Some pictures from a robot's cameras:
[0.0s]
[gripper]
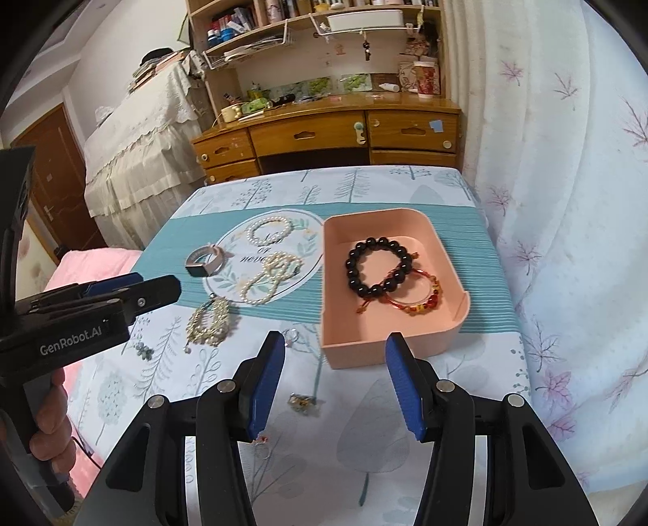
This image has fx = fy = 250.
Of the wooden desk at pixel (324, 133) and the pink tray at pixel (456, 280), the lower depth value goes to the pink tray.
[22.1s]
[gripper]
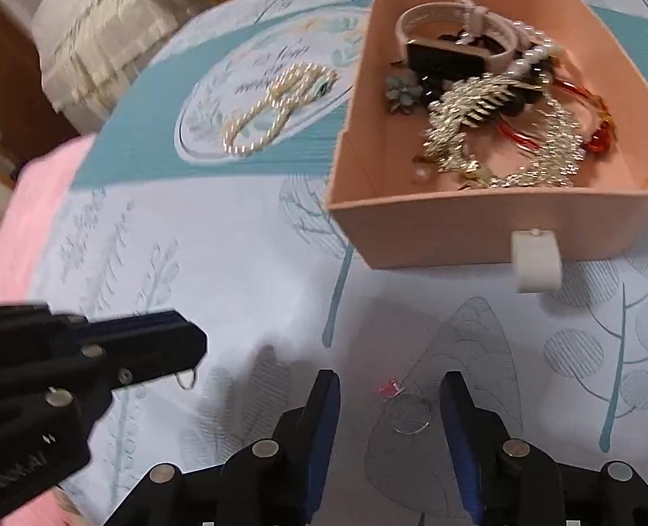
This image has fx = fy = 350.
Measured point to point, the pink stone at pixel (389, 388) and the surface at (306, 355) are 3.9 centimetres apart.
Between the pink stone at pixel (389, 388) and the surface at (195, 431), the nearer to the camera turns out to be the pink stone at pixel (389, 388).
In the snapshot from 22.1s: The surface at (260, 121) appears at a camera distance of 23.4 centimetres.
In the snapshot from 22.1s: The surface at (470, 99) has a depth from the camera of 13.8 centimetres.
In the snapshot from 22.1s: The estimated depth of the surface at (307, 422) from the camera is 9.0 centimetres.
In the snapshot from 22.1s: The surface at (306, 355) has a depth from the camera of 14.9 centimetres.
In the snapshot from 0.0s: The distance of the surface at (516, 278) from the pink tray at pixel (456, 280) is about 40.1 centimetres.
